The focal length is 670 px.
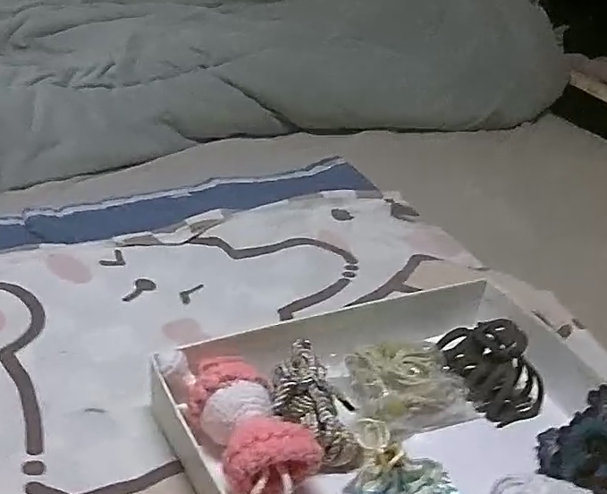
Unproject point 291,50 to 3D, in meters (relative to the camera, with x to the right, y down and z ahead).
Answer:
(-0.009, -0.295, 0.973)

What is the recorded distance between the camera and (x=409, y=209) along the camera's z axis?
30.20 inches

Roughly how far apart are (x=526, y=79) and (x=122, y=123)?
783 mm

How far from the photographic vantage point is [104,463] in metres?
0.39

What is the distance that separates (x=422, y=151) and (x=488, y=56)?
1.018 ft

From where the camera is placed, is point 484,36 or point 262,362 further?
point 484,36

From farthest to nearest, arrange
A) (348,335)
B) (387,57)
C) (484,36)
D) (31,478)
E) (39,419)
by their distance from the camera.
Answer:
1. (484,36)
2. (387,57)
3. (348,335)
4. (39,419)
5. (31,478)

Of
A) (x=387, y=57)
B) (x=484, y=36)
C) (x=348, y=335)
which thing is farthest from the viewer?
(x=484, y=36)

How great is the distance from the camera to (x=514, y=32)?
1199mm

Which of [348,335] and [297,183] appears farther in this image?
[297,183]

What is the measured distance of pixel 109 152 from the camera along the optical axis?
0.79 m

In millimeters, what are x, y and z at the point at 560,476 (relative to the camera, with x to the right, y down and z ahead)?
(189, 152, 430)

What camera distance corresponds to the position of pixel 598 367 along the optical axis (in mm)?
552

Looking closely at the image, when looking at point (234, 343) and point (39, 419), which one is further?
point (234, 343)

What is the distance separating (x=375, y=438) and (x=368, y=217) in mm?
339

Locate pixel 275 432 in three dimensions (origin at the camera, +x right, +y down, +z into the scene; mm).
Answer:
(-15, 106, 373)

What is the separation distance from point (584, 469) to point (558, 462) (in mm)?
21

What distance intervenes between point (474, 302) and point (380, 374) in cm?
16.0

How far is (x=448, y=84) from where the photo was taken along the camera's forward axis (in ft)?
3.64

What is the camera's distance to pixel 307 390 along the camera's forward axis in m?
0.43

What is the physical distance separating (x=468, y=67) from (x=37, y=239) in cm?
83.0

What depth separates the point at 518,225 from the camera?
33.32 inches

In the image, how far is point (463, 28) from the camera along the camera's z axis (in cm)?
118.3
